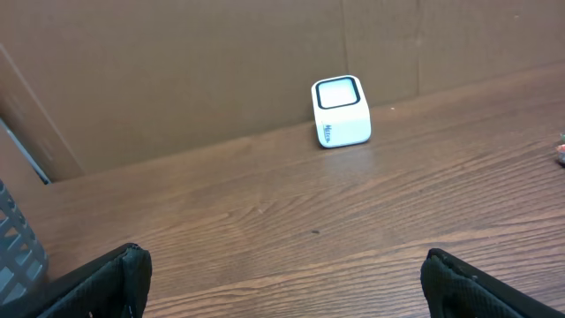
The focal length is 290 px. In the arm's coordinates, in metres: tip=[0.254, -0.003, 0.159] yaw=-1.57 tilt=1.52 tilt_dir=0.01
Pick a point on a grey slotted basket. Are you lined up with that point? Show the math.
Grey slotted basket: at (22, 252)
Going straight down, the gripper lands: below the picture
Error right in the picture ~ -0.303 m
Error up in the picture ~ 0.147 m
Picture right, in the arm's axes = (cos(yaw), sin(yaw)) = (cos(-1.57), sin(-1.57)) = (0.001, -1.000)
Picture up, in the arm's axes = (-sin(yaw), cos(yaw)) = (1.000, 0.001)
Move = error right * picture right + error up * picture up = -0.303 * (0.001, -1.000) + 0.147 * (1.000, 0.001) = (0.147, 0.303) m
Goal = tip + move = (0.254, -0.003) + (0.147, 0.303) = (0.401, 0.300) m
Distance to move = sqrt(0.147**2 + 0.303**2) = 0.337 m
Lined up (within 0.02 m)? 0.337 >= 0.02, so no
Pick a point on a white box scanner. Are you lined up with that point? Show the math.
White box scanner: at (342, 116)
Going straight down, the gripper lands: below the picture
Error right in the picture ~ 0.075 m
Error up in the picture ~ 0.382 m
Picture right, in the arm's axes = (cos(yaw), sin(yaw)) = (cos(-1.57), sin(-1.57)) = (0.001, -1.000)
Picture up, in the arm's axes = (-sin(yaw), cos(yaw)) = (1.000, 0.001)
Move = error right * picture right + error up * picture up = 0.075 * (0.001, -1.000) + 0.382 * (1.000, 0.001) = (0.382, -0.075) m
Goal = tip + move = (0.254, -0.003) + (0.382, -0.075) = (0.636, -0.078) m
Distance to move = sqrt(0.382**2 + (-0.075)**2) = 0.389 m
Lined up (within 0.02 m)? 0.389 >= 0.02, so no
